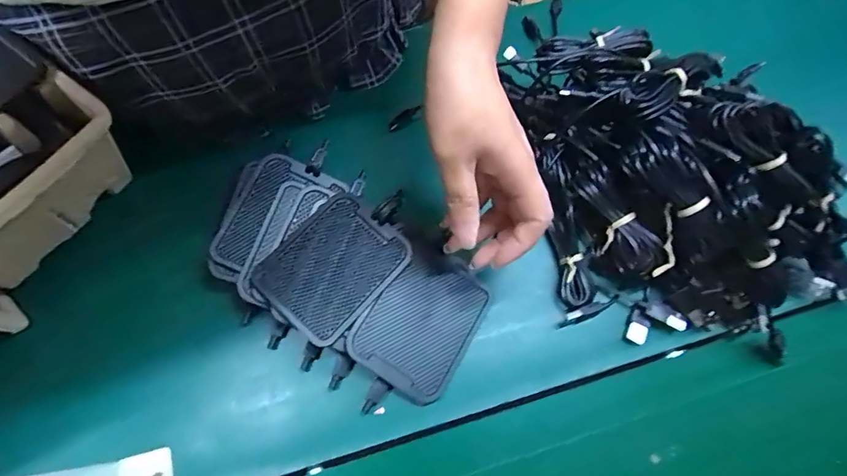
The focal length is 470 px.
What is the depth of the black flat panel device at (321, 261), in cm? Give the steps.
Edges: (292, 325), (391, 227)
Physical span ≈ 10.4 cm
Apparent span = √((391 − 292)² + (325 − 227)²) = 139 px
Distance = focal length × physical span ÷ apparent span = 470 × 10.4 ÷ 139 = 35.2 cm
